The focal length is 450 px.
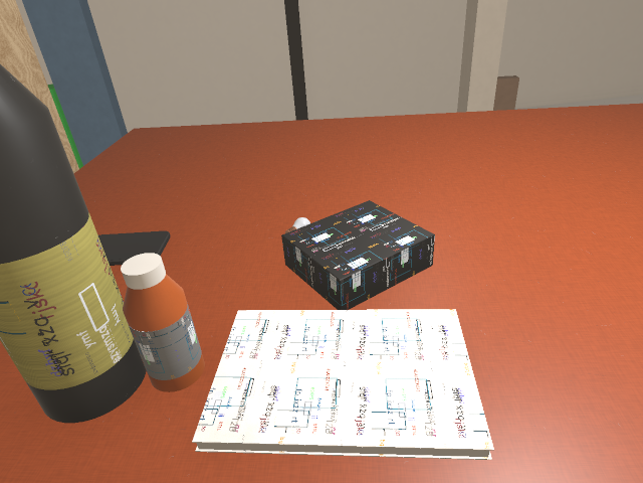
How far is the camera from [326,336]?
1.339 feet

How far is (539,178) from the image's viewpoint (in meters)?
0.683

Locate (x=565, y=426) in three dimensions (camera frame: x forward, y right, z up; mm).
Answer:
(329, 180, -136)

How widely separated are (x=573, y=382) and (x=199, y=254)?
425mm

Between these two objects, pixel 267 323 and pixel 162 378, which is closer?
pixel 162 378

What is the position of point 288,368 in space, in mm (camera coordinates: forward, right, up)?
(378, -28, -108)

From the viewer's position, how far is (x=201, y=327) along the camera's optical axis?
0.448m

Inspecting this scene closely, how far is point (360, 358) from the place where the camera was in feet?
1.255

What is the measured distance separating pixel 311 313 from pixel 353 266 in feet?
0.204

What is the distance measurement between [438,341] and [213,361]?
0.668ft

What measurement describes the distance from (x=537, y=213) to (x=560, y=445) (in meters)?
0.351

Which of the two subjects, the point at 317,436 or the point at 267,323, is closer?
the point at 317,436

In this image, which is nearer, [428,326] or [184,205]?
[428,326]

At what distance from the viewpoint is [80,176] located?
82.2cm

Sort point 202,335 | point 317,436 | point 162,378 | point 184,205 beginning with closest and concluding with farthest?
point 317,436, point 162,378, point 202,335, point 184,205

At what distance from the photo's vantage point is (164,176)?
0.794 meters

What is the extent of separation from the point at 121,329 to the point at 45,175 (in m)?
0.139

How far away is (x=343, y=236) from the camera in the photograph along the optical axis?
495mm

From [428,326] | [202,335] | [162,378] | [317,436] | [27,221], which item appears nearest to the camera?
[27,221]

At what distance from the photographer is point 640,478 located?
0.963ft

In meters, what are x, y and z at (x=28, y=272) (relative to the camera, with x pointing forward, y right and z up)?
(0.289, -0.190, -0.020)

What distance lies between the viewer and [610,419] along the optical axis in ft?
1.087

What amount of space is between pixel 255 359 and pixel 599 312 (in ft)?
1.076
